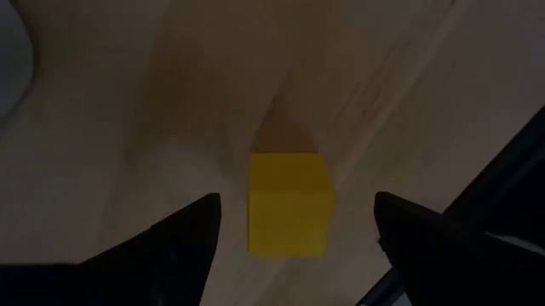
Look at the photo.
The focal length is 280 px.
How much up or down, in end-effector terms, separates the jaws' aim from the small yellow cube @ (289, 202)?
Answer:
Up: 9 mm.
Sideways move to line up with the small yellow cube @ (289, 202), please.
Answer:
Left: 5 mm.
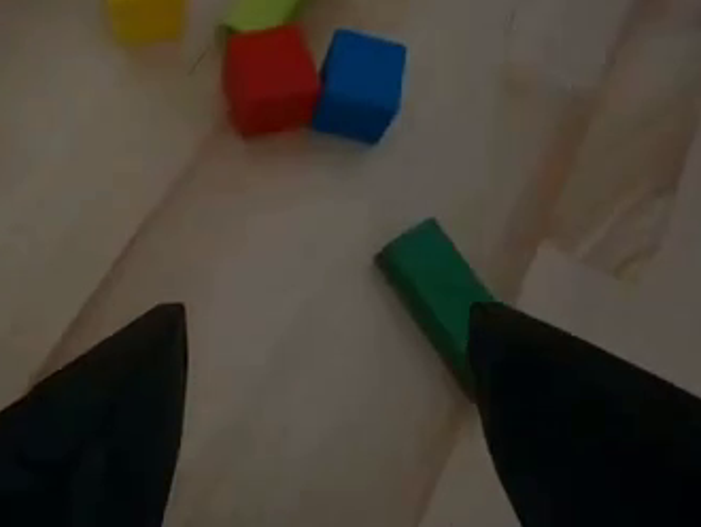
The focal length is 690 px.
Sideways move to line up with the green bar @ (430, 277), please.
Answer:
Right: 48 mm.
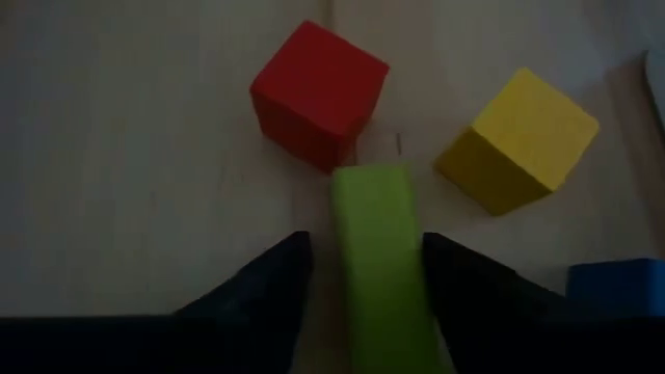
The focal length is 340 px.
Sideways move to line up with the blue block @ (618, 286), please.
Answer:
Right: 66 mm.
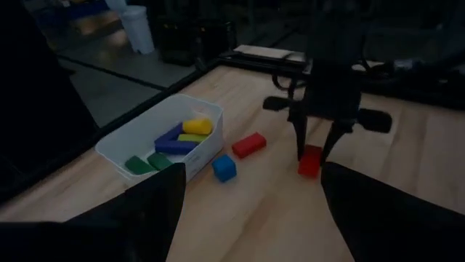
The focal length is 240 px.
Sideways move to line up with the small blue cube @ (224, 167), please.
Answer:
Left: 27 mm.
